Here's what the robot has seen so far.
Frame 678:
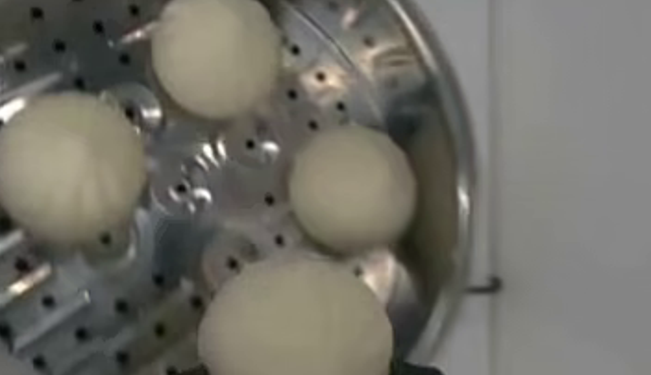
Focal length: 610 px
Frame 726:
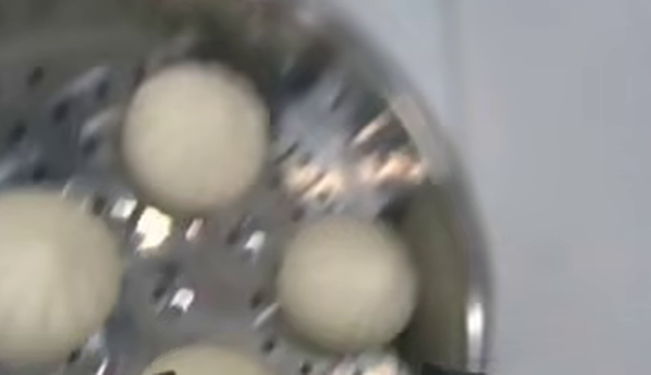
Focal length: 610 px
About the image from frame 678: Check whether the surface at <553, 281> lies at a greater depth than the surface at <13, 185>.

yes

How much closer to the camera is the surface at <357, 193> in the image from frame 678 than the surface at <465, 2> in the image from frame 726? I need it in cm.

34.4

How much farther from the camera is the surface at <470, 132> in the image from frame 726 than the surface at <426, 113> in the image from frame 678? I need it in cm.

27.6

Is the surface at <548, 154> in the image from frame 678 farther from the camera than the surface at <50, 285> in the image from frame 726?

yes

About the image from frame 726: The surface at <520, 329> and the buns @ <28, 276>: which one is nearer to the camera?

buns @ <28, 276>

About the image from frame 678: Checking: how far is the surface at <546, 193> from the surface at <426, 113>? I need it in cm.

24.7

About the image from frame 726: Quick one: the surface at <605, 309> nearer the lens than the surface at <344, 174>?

no

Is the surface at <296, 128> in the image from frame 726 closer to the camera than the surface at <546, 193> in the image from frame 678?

yes

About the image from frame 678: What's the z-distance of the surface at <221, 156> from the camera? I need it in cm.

35.5

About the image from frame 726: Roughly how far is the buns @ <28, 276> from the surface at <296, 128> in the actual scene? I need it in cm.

17.9

